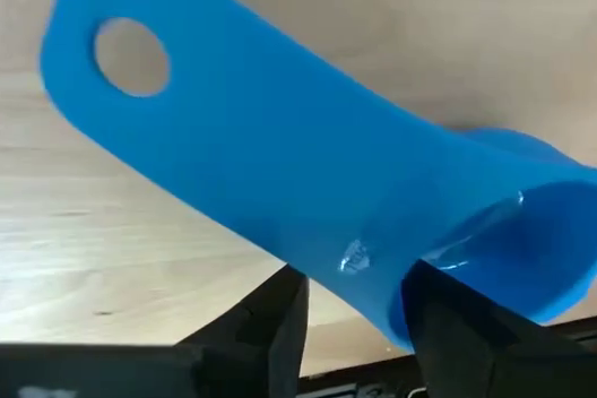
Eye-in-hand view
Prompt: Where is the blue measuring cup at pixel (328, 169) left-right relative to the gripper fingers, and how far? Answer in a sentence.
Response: The lateral offset of the blue measuring cup at pixel (328, 169) from the gripper fingertips is 0.8 cm left.

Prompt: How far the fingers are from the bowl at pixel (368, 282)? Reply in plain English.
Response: Distance from the fingertips to the bowl at pixel (368, 282): 2.8 cm.

